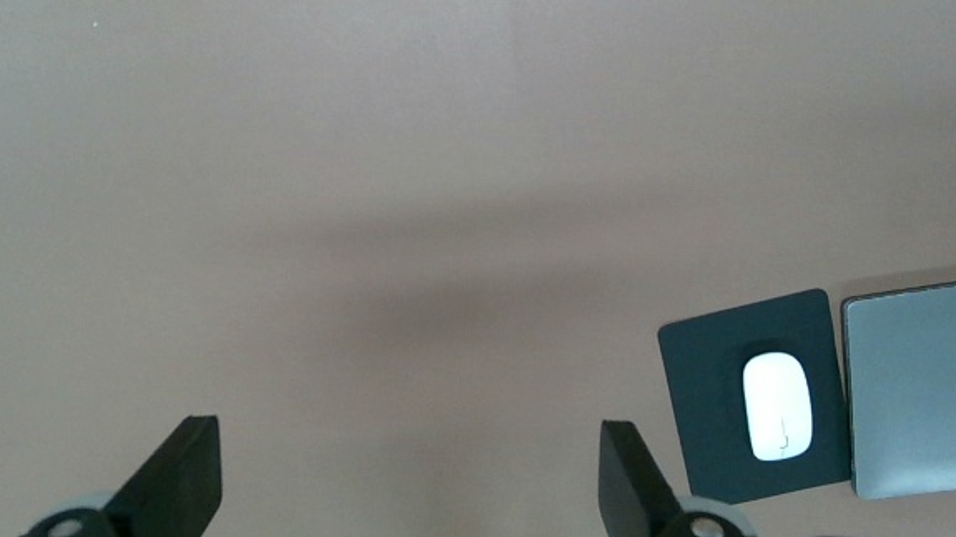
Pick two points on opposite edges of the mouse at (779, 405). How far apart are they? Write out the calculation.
True size ≈ 6.0 cm
Opposite edges: (745, 410), (809, 402)
Size in the image = √((809 − 745)² + (410 − 402)²) = 64 px
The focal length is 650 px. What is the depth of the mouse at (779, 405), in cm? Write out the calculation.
Distance = focal length × true size / size in the image = 650 × 6.0 / 64 = 60.9 cm
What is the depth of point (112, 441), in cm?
65.2
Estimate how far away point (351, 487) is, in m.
0.655
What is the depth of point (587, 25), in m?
0.562
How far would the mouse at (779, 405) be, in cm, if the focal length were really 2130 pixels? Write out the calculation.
Distance = focal length × true size / size in the image = 2130 × 6.0 / 64 = 199.7 cm
